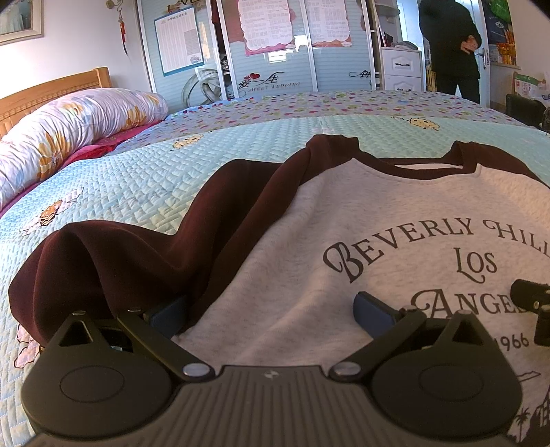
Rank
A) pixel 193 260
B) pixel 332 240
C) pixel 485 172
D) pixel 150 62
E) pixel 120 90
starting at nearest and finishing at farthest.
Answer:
pixel 193 260
pixel 332 240
pixel 485 172
pixel 120 90
pixel 150 62

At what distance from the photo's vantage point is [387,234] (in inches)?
6.55

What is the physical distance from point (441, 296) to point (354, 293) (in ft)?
0.170

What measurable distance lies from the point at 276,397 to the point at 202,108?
56.69 inches

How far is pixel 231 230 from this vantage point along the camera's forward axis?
0.163m

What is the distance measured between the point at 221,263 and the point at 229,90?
6.769 feet

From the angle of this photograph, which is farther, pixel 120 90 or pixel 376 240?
pixel 120 90

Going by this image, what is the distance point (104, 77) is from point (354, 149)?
1.615m

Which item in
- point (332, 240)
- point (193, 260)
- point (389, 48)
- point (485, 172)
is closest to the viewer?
point (193, 260)

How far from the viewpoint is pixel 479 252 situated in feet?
0.434

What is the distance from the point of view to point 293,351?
0.108 m

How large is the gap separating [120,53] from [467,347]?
2.248 m

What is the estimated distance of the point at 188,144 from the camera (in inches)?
20.59

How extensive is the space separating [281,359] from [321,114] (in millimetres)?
655

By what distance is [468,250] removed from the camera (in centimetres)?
13.7

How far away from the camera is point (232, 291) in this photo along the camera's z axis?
13.2 cm

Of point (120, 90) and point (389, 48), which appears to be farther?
point (389, 48)

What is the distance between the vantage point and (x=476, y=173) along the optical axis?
211mm

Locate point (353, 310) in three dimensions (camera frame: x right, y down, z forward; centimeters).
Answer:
(4.4, 4.0, 12.4)

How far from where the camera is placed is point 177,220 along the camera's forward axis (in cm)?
24.6

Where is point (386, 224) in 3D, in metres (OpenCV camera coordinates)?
(0.086, -0.006, 0.175)

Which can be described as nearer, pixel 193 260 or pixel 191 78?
pixel 193 260

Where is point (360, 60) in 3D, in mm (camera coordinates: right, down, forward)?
(706, -1335, 1570)
